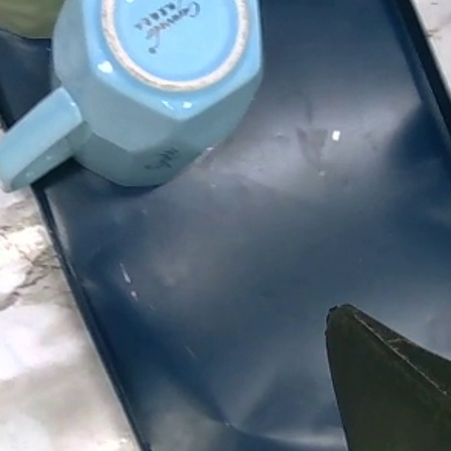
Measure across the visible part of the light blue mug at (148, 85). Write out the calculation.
Real size ≈ 7.0 cm
Endpoints: (53, 39), (233, 127)
Size in the image = sqrt((233 - 53)^2 + (127 - 39)^2) = 200 px
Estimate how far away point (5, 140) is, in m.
0.230
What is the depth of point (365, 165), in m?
0.316
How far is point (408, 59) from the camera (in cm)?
31.9
